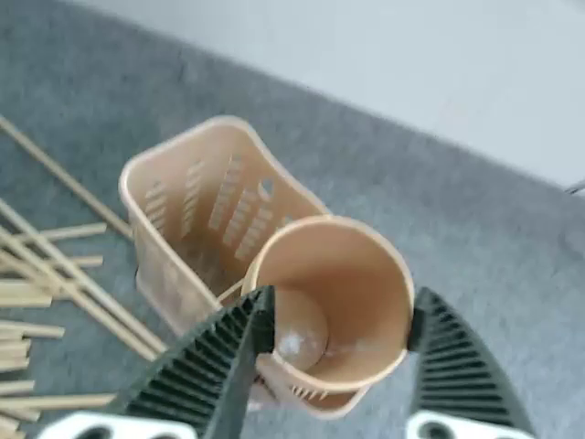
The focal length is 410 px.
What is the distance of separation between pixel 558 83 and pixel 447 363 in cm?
46.3

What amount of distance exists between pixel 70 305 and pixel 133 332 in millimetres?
49

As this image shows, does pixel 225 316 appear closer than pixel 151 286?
Yes

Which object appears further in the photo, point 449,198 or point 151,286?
point 449,198

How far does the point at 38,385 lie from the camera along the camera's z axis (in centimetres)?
27.7

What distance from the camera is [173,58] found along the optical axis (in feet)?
1.455

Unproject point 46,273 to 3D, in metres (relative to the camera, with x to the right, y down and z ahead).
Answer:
(-0.177, 0.043, 0.306)

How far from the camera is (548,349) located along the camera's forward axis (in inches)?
17.26

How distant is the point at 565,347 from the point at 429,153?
260 millimetres

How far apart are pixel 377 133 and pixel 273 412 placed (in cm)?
32.8

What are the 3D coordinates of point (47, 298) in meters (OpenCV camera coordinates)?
(-0.173, 0.060, 0.300)

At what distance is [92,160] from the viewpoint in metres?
0.360

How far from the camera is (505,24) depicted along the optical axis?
1.315ft

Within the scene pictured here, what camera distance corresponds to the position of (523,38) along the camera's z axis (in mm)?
409

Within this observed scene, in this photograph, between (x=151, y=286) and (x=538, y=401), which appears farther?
(x=538, y=401)

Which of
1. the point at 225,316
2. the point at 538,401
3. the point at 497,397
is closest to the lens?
the point at 497,397

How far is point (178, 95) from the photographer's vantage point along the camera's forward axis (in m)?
0.424

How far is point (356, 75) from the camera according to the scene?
47.9 cm

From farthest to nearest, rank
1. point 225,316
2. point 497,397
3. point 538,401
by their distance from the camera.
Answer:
point 538,401 > point 225,316 > point 497,397

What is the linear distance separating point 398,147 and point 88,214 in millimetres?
343

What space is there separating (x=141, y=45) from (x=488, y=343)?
46.7cm

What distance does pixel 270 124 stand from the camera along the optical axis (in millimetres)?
448

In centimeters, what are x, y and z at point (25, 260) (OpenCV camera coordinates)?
(-19.3, 3.3, 30.6)
